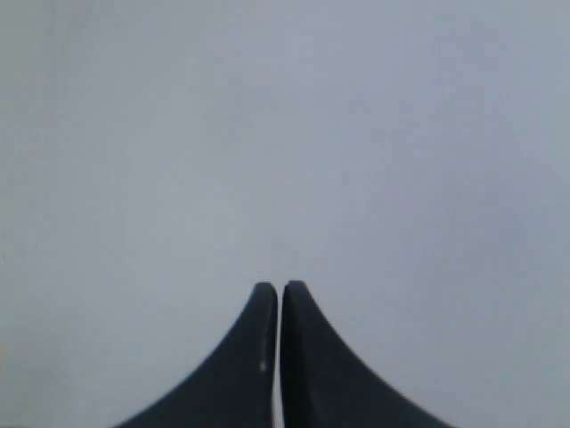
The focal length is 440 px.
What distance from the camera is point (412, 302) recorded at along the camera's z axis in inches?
25.26

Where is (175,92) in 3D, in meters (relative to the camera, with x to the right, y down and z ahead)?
(-0.168, -0.159, 0.680)

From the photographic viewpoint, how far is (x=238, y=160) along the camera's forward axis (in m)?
0.671

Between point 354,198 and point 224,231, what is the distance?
20.2cm

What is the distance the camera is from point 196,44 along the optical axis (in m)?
0.678

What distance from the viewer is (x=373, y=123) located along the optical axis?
0.646m

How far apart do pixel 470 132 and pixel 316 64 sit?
0.245m

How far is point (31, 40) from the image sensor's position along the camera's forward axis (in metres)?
0.687

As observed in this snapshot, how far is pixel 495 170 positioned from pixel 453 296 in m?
0.191

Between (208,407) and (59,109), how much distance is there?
72.0cm

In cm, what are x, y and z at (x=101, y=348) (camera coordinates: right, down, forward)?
(-26.8, 22.5, 65.3)

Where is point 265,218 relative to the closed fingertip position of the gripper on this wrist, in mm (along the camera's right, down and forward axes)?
(-27, 2, 545)

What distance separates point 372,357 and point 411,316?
0.081 meters

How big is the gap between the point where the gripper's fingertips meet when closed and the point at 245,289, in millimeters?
552

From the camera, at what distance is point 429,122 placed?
25.13 inches

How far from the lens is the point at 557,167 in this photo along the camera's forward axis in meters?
0.641

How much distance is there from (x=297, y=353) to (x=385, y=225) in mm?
584

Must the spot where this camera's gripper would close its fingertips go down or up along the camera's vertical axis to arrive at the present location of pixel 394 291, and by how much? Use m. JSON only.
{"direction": "down", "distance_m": 0.108}

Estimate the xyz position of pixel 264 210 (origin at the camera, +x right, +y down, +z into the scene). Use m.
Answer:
(-0.029, 0.023, 0.666)

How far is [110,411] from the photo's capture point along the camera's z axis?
2.113 feet

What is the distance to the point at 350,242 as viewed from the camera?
2.151 ft

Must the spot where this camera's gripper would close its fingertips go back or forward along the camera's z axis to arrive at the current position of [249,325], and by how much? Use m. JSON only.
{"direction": "back", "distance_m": 0.026}
